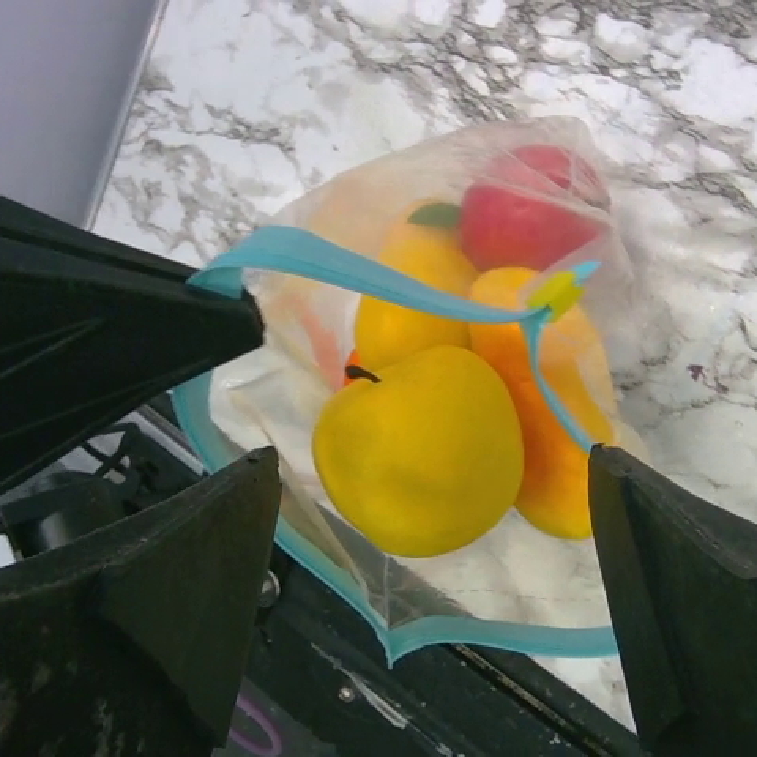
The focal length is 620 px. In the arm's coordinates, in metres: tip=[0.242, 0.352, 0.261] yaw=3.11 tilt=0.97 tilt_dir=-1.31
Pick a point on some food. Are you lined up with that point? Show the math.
Food: at (415, 442)
Going straight down, the gripper lands at: (549, 442)
Offset right in the picture ≈ -0.028 m
Offset up in the picture ≈ 0.003 m
Picture right, in the arm's axes = (cos(yaw), sin(yaw)) = (cos(3.11), sin(3.11)) = (-1.000, 0.032)
Picture up, in the arm's axes = (-sin(yaw), cos(yaw)) = (-0.032, -1.000)
Move = offset right · picture right + offset up · picture up = -0.028 · (-1.000, 0.032) + 0.003 · (-0.032, -1.000) = (0.028, -0.004) m
Goal = tip + move = (0.242, 0.352) + (0.028, -0.004) = (0.270, 0.348) m
Distance to move = √(0.028² + (-0.004)²) = 0.028 m
Lined up (within 0.02 m)? 0.028 ≥ 0.02, so no
